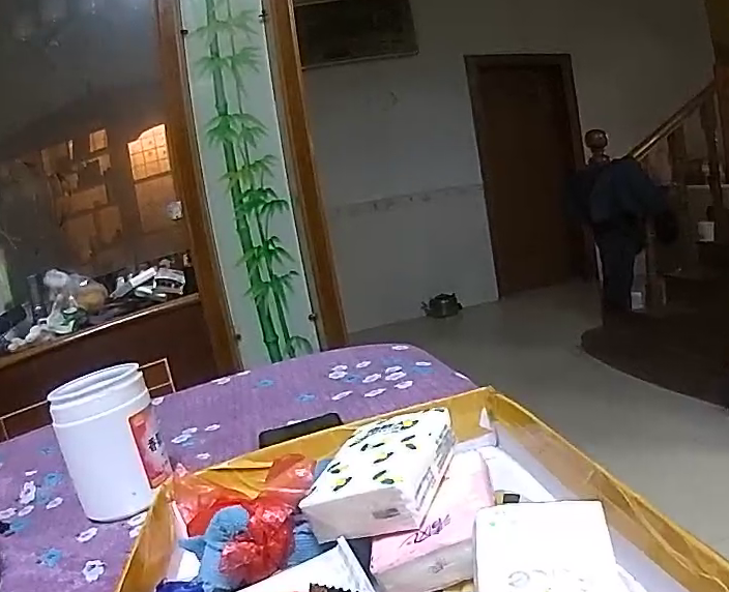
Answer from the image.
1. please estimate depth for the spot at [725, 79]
6.0 feet.
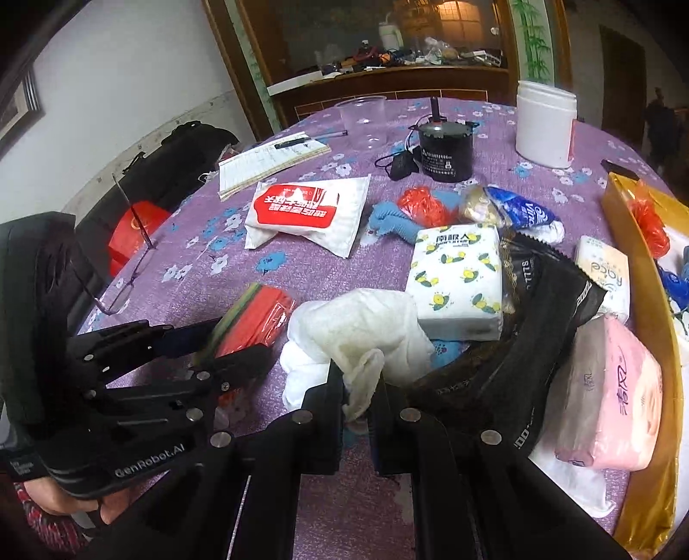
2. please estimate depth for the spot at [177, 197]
3.1 feet.
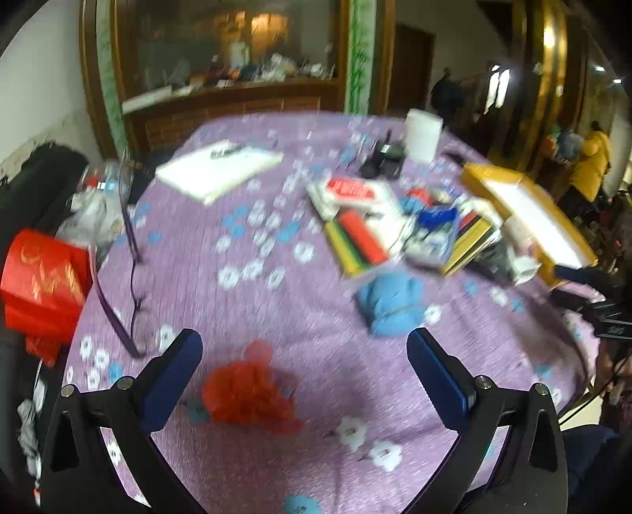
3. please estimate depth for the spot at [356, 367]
0.6 feet.
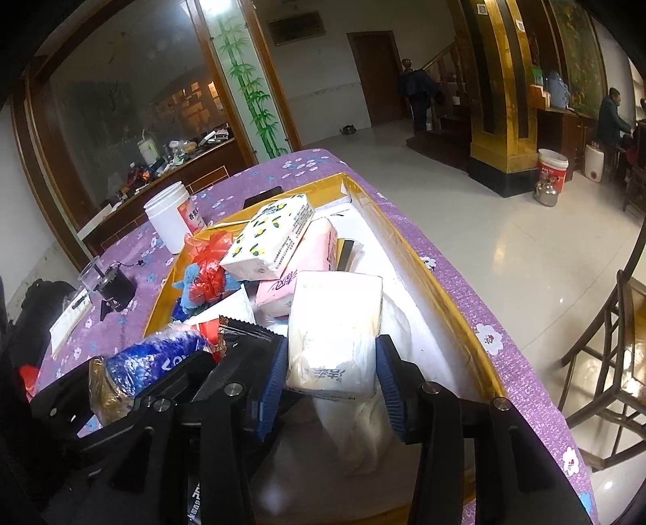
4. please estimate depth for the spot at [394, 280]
0.6 feet.
